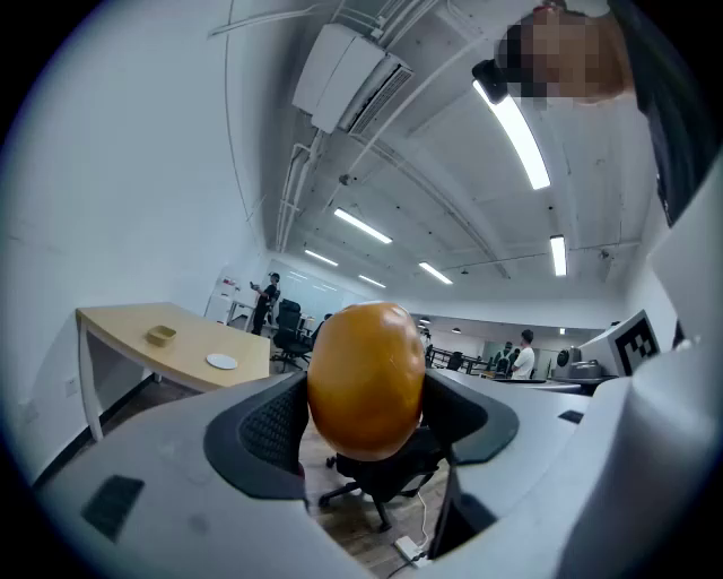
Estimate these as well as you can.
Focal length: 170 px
How much distance separates the camera from pixel (229, 277)?
211 centimeters
nearer the camera? pixel (379, 389) or pixel (407, 226)
Pixel (379, 389)
Do you think pixel (374, 242) or pixel (269, 334) is closer to the camera?
Pixel (269, 334)
Please tell me the depth of pixel (306, 150) as seen from the camera.
169 centimeters
